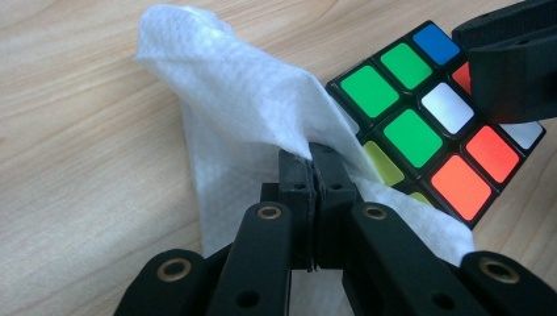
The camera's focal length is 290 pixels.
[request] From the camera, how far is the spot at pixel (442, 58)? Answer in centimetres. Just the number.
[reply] 9.2
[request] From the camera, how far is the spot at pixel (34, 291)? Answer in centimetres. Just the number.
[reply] 9.3
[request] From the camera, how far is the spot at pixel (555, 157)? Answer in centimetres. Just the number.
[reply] 16.9
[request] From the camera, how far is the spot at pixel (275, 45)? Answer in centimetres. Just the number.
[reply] 15.5
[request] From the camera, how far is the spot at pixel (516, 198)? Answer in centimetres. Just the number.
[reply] 15.1
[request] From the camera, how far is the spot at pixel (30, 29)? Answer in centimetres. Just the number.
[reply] 12.8
